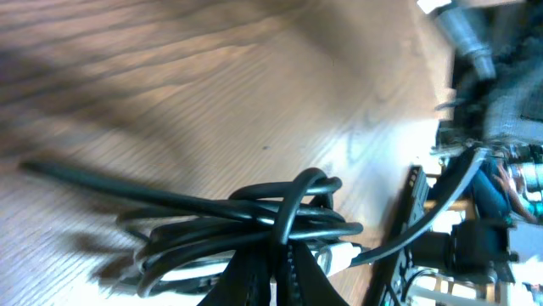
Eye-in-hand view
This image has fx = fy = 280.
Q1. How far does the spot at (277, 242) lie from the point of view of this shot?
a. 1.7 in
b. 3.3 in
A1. b.

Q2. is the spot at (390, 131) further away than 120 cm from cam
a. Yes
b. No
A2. b.

